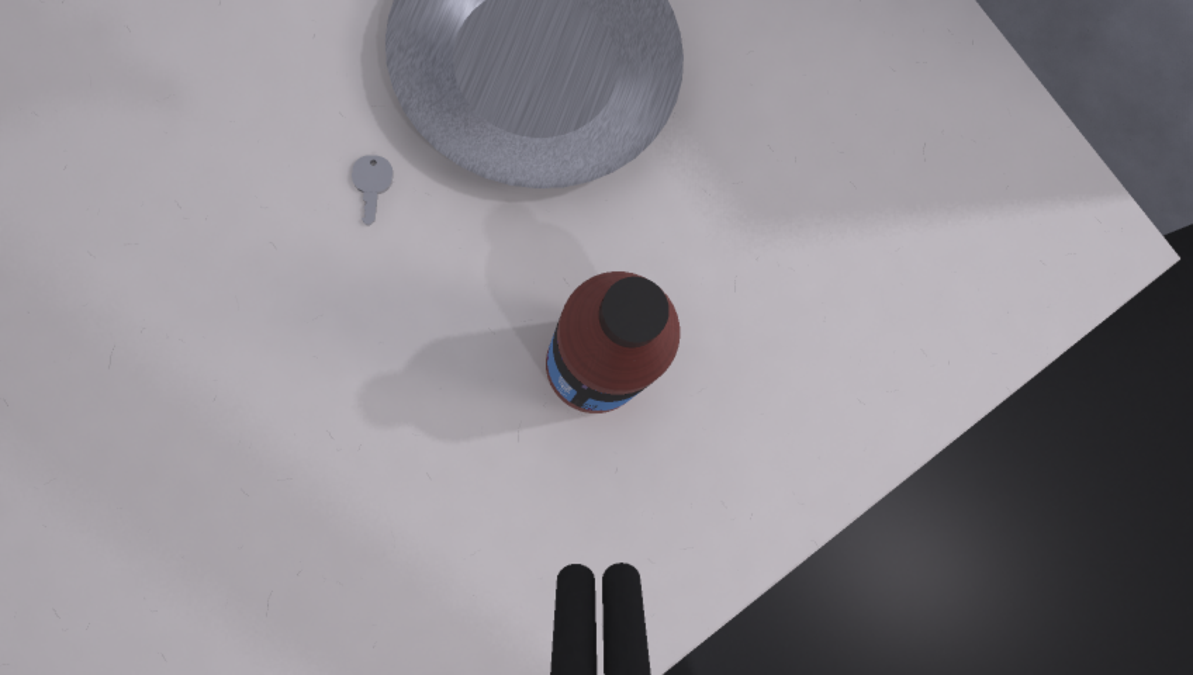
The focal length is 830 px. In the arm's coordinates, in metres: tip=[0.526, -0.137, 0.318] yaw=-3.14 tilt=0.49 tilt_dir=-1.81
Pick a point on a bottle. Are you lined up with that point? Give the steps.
Bottle: at (611, 342)
Where the gripper would land: (509, 528)
Error right in the picture: about 0.043 m
Error up in the picture: about 0.085 m
Picture right, in the arm's axes = (cos(yaw), sin(yaw)) = (cos(-3.14), sin(-3.14)) = (-1.000, -0.002)
Picture up, in the arm's axes = (-sin(yaw), cos(yaw)) = (0.002, -1.000)
Move = error right * picture right + error up * picture up = 0.043 * (-1.000, -0.002) + 0.085 * (0.002, -1.000) = (-0.043, -0.085) m
Target = tip + move = (0.526, -0.137) + (-0.043, -0.085) = (0.483, -0.222) m
Length of the move = sqrt((-0.043)^2 + (-0.085)^2) = 0.095 m
Lined up (within 0.02 m)? 0.095 >= 0.02, so no
